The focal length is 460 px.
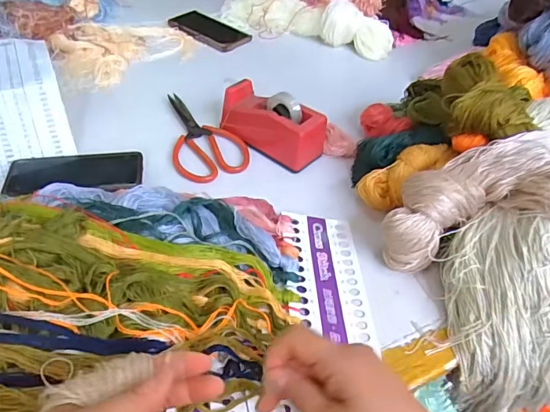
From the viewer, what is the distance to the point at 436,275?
508 millimetres

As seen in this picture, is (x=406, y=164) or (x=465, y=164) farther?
(x=406, y=164)

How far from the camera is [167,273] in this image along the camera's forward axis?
0.45m

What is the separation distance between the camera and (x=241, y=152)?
645 millimetres

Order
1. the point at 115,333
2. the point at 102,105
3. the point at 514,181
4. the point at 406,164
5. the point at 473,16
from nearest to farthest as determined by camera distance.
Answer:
the point at 115,333 → the point at 514,181 → the point at 406,164 → the point at 102,105 → the point at 473,16

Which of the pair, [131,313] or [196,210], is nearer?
[131,313]

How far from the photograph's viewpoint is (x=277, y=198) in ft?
1.93

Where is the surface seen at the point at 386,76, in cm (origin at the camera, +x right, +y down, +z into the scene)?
(19.4, -22.7, 82.6)

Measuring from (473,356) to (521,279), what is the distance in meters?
0.09

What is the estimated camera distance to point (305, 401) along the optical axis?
322 millimetres

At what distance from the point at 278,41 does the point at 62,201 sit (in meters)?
0.57

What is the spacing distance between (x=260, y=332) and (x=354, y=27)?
25.38 inches

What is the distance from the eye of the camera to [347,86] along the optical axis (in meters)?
0.82

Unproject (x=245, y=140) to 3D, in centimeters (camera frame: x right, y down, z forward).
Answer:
(-4.3, -9.3, 65.6)

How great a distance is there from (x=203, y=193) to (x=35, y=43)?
0.37 m

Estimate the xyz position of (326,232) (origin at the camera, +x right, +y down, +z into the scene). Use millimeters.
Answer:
(61, 32, 551)

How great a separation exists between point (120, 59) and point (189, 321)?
546 millimetres

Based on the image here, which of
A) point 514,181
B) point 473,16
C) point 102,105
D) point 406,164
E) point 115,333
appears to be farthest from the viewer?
point 473,16

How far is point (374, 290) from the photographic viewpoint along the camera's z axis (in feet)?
1.64

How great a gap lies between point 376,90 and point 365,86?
0.084 ft

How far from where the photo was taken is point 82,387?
0.28 metres

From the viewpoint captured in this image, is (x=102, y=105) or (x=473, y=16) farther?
(x=473, y=16)

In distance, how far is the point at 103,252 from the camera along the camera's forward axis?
1.485 feet
